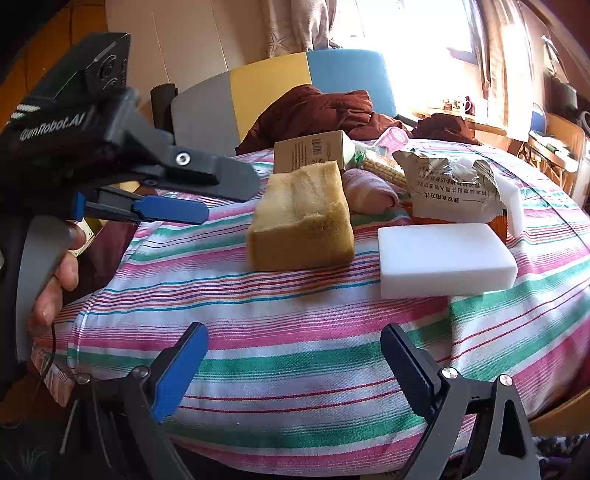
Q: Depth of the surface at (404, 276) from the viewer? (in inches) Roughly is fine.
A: 5 in.
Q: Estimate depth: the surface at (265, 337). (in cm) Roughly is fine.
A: 14 cm.
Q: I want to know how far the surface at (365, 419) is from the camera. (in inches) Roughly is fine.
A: 4 in.
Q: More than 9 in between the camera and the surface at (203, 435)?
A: No.
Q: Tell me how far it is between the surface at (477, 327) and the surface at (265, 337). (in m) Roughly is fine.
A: 0.14 m.
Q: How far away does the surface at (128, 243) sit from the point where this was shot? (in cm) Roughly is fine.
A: 27 cm.
